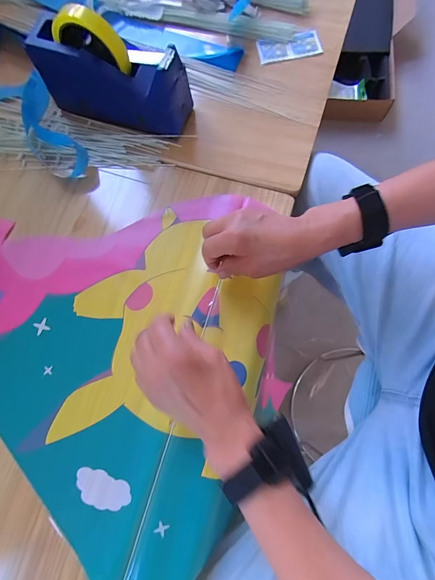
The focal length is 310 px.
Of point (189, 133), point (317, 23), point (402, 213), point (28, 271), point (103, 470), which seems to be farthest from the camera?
point (317, 23)

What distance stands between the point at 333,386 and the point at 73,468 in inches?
27.59

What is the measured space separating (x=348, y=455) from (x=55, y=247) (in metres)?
0.48

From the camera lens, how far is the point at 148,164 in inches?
19.10

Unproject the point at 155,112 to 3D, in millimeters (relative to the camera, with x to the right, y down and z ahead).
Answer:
(-85, -243, 449)

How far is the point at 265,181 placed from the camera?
0.46m

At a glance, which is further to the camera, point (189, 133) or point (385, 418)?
point (189, 133)

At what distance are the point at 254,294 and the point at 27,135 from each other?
1.342 feet

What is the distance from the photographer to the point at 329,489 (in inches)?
14.07

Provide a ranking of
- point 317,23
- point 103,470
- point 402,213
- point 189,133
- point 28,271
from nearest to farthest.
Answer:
point 402,213, point 103,470, point 28,271, point 189,133, point 317,23

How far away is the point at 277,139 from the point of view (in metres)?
0.48

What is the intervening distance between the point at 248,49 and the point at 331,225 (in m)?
0.39

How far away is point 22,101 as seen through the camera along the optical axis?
20.02 inches

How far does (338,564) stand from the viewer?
0.21 metres

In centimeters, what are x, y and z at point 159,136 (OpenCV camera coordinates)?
(-8.5, -22.5, 47.8)

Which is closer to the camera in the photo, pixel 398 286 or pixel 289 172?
pixel 398 286

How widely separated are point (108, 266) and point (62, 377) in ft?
0.52

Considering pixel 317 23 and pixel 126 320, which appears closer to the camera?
pixel 126 320

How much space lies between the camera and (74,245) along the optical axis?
0.45 m

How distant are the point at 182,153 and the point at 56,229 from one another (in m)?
0.22

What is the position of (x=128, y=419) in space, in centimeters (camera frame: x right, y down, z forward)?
(-11.0, 16.2, 37.9)

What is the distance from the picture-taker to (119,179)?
0.49 metres

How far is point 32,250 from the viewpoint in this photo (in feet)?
1.47
